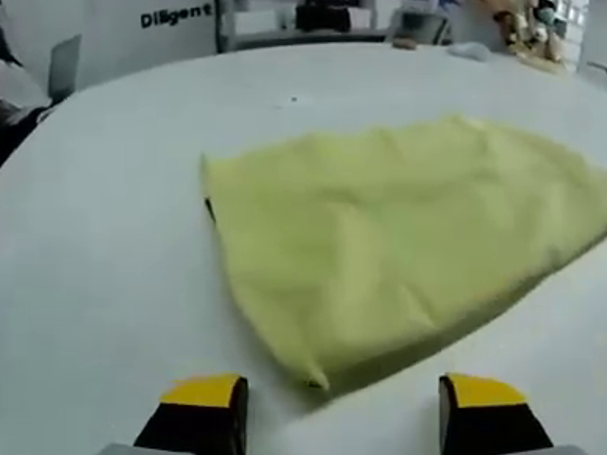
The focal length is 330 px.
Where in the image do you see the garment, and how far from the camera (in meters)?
(405, 241), 0.176 meters

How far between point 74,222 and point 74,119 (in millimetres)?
408

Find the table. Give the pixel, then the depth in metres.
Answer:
(75,296), 0.166 metres

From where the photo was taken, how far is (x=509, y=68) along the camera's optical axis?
805 millimetres

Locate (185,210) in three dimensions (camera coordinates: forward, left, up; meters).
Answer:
(0.228, 0.085, 0.012)

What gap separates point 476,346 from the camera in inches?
5.11

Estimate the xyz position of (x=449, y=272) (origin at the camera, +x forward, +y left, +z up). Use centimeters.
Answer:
(15.6, -7.4, -2.3)

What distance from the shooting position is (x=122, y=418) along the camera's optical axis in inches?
4.36

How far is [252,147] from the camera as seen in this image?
30.4 cm

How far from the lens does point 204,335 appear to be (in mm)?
146

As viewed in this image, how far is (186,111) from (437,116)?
1.074ft

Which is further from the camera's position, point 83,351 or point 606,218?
point 606,218

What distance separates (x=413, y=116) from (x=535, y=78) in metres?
0.702

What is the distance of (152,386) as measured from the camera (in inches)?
4.89

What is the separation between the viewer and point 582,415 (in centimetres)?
9.0

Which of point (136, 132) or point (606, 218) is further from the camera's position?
point (136, 132)

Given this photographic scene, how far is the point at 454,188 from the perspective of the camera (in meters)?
0.219

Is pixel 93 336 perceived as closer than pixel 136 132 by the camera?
Yes

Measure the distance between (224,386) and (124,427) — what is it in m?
0.061
